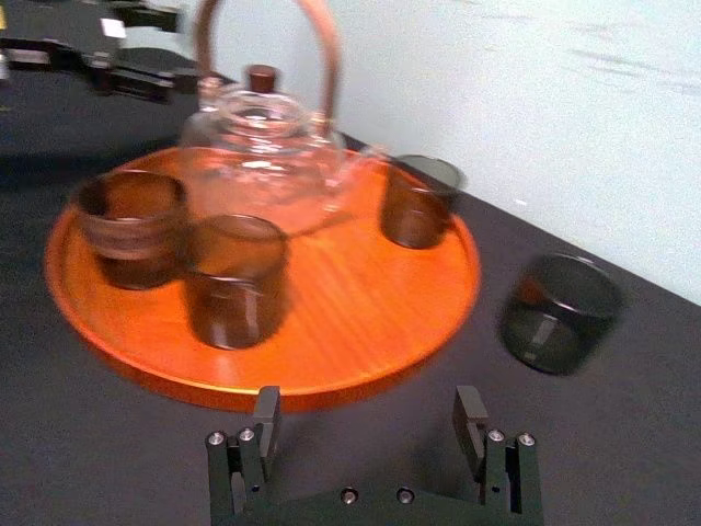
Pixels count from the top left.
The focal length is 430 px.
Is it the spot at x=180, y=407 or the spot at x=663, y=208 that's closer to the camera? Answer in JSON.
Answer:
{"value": "spot at x=180, y=407"}
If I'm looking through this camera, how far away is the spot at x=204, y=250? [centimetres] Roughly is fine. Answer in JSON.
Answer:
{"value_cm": 28}
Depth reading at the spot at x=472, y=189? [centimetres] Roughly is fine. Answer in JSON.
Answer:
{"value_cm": 49}
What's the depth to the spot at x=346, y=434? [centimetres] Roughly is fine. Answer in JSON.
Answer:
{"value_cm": 24}
